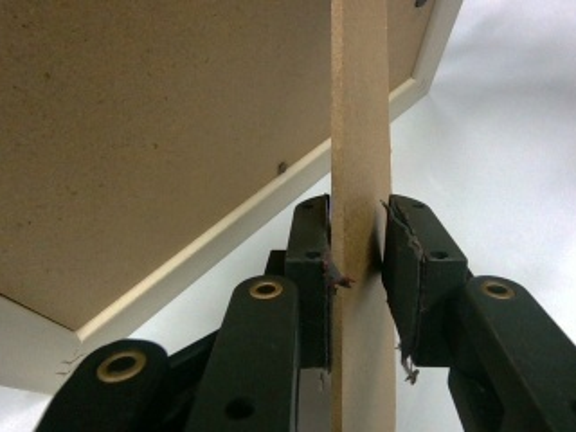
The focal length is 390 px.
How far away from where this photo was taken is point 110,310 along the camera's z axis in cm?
16.3

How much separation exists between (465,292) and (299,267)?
0.031 meters

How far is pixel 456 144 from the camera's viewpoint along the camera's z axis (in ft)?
0.715

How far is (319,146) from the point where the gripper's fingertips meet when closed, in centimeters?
10.0

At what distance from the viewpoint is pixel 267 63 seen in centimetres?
14.1

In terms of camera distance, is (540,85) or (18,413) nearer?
(18,413)

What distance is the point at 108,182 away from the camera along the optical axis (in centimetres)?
12.6

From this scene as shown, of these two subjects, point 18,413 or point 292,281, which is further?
point 18,413

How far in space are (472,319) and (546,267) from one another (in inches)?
5.23

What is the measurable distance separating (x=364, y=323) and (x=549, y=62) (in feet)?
0.870

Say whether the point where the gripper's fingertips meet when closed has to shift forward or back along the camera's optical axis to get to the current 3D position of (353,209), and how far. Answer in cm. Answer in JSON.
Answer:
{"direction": "back", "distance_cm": 2.6}

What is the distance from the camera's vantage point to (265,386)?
0.052 m

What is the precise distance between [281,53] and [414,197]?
3.99 inches

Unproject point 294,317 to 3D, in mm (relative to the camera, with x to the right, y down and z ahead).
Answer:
(1, 17, 65)

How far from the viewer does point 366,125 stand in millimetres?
99

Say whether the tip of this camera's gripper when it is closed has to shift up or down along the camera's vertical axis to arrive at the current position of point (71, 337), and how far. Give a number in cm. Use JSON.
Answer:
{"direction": "down", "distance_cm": 3.9}

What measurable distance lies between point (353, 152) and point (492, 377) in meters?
0.053

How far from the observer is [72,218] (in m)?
0.125

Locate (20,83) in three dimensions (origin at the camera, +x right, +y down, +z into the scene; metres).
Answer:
(-0.061, -0.030, 0.094)

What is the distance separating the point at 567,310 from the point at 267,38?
6.33 inches

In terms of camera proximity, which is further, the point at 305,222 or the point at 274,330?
the point at 305,222

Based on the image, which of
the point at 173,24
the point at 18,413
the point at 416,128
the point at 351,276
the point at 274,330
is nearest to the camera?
the point at 274,330

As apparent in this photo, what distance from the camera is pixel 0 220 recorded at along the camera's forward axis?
110 millimetres

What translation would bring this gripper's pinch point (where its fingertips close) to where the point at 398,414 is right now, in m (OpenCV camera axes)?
(0.021, 0.066, 0.029)

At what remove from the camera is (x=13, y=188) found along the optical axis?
0.353 ft

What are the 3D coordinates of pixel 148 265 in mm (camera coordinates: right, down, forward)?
(-56, 20, 165)

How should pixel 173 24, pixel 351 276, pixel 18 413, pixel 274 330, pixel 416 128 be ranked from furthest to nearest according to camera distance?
pixel 416 128 → pixel 18 413 → pixel 173 24 → pixel 351 276 → pixel 274 330
